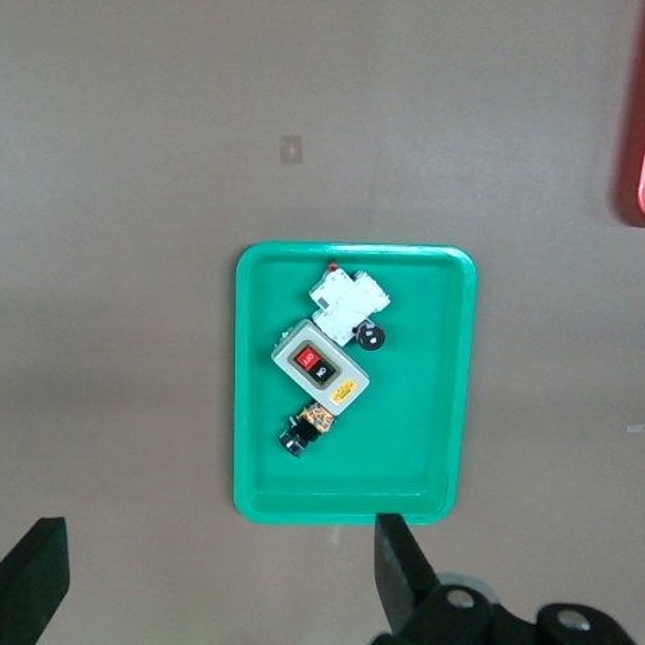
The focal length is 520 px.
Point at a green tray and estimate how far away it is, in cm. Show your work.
Pixel: (389, 460)
Opposite edges: (351, 523), (356, 244)
Apparent span = √((356 − 351)² + (523 − 244)²) = 279 px
Actual span ≈ 32.8 cm
Distance = focal length × actual span / apparent span = 520 × 32.8 / 279 = 61.1 cm
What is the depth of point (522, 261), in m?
0.591
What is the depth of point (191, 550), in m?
0.654
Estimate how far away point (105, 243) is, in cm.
58.1
